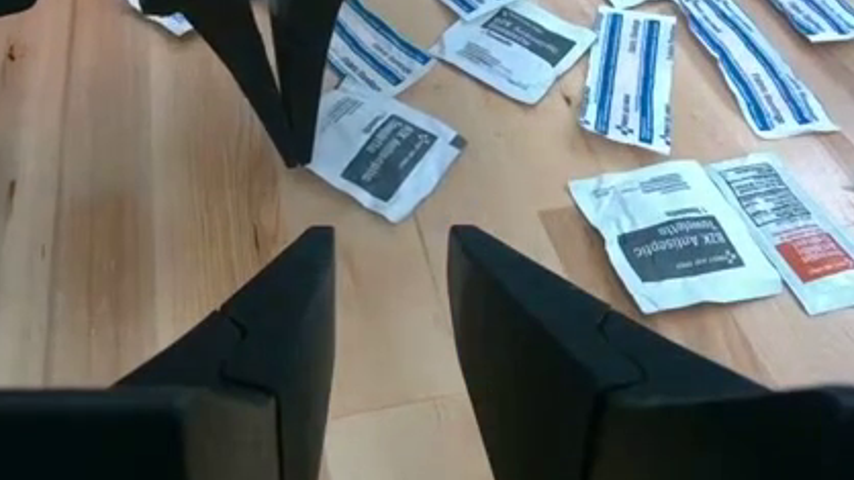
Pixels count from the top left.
1. Does the TCP fall short of the white packet near (836, 280) after 70mm along its heading?
Yes
2. What direction, left or right, puts the gripper in line with the bandage packet near (783, 109)? Tell me briefly.
Right, judging by the image.
3. How should I move, left or right, to get my gripper in line with the white packet near (836, 280)? Tell me briefly.
Looks like right.
4. How much distance separates the camera from the blue-striped packet near (818, 13)? A rough figure will do. Tell me briefly.
The depth is 305mm.
5. Move the jaws to point at the blue-striped packet near (818, 13): how far each way? A rough figure will do. Tell me briefly.
The move is 214mm right and 9mm up.
6. wrist view, how much up or down to line the jaws with the white packet near (836, 280)? A rough figure will do. Tell me briefly.
Nudge it 60mm down.
7. Advance the TCP 240mm along its approach direction: would it remain short of the bandage packet near (783, 109)?
No
